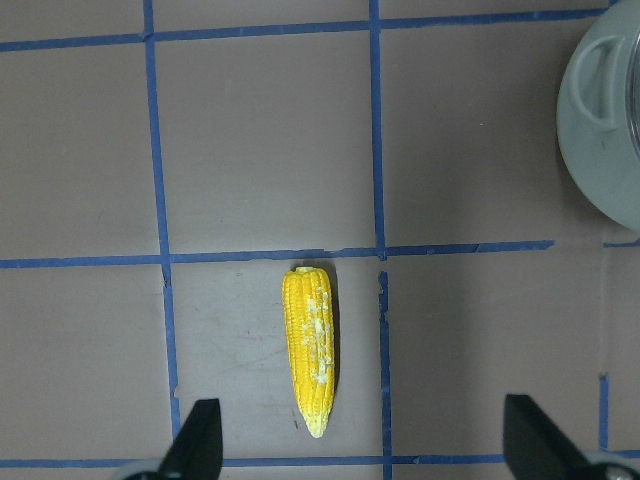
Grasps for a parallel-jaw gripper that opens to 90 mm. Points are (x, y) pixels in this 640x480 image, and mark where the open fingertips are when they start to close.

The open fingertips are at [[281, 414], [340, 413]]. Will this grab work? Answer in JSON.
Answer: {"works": false, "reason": "off_balance"}

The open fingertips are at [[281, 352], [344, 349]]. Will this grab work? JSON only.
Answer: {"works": true}

